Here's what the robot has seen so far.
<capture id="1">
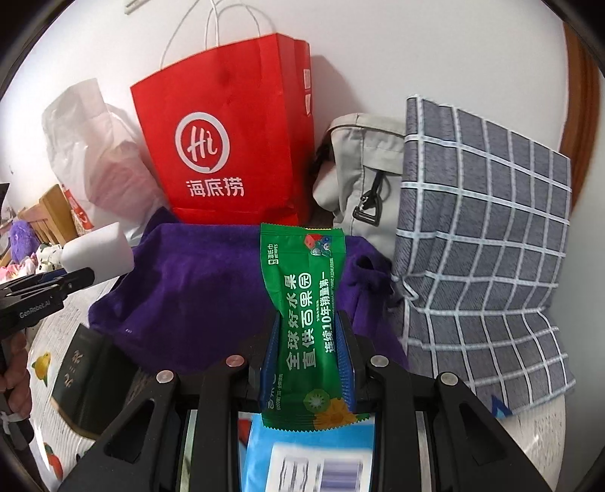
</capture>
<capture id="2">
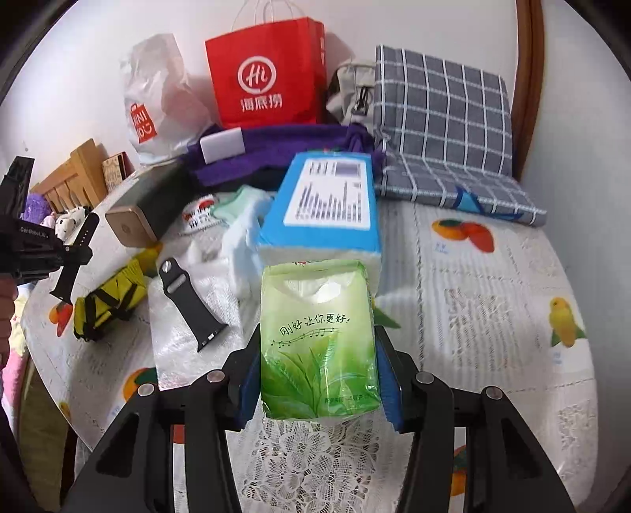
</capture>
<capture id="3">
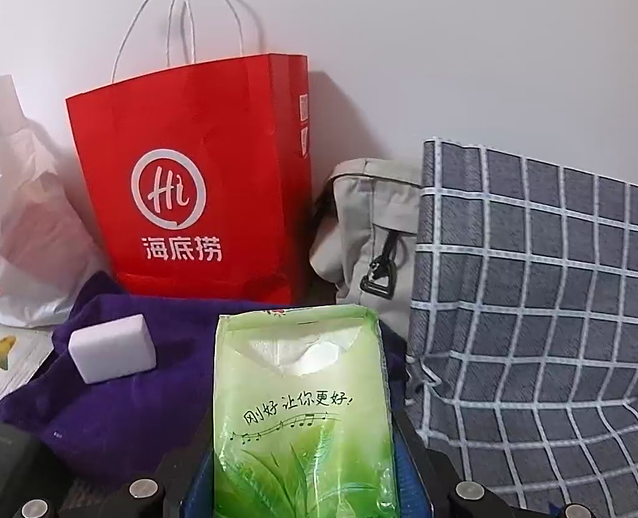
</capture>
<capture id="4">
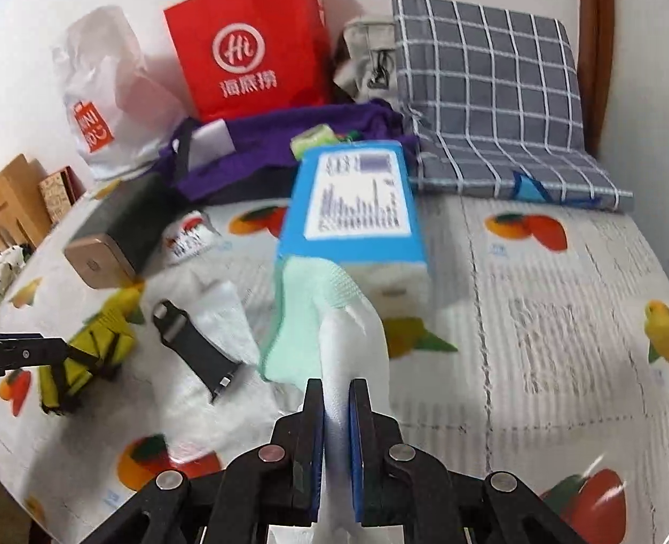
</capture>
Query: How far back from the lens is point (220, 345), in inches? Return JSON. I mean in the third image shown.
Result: {"value_in": 4.6}
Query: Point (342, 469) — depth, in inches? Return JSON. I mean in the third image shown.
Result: {"value_in": 3.5}
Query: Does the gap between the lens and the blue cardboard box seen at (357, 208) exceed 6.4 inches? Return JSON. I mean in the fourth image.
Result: {"value": true}
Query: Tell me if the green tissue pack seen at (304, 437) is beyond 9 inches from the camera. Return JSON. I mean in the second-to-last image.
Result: {"value": false}
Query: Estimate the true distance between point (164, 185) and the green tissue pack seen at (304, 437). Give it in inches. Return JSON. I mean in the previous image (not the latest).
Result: {"value_in": 12.3}
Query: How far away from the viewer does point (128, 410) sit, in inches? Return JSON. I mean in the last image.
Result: {"value_in": 7.4}
